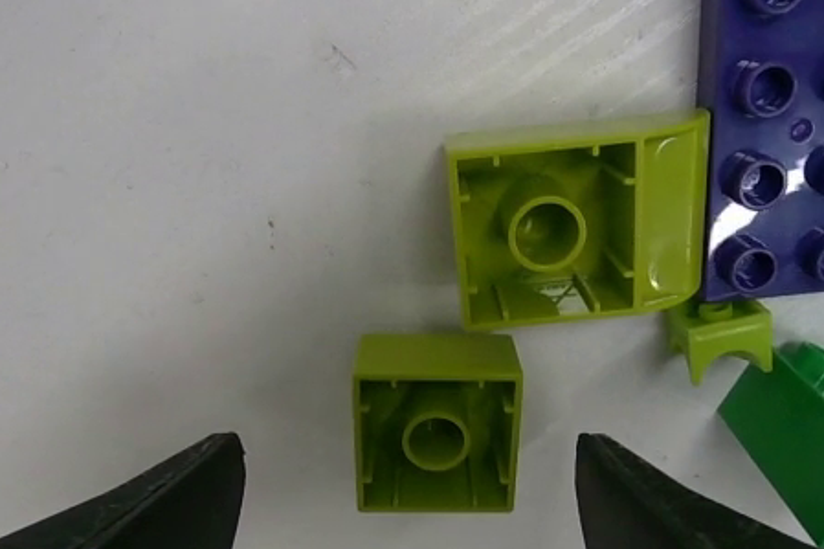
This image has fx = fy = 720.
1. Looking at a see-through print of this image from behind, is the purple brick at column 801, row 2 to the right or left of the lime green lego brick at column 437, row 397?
left
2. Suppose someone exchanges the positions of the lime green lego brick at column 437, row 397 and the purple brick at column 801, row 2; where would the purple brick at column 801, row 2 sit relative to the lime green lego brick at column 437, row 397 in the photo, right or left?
left
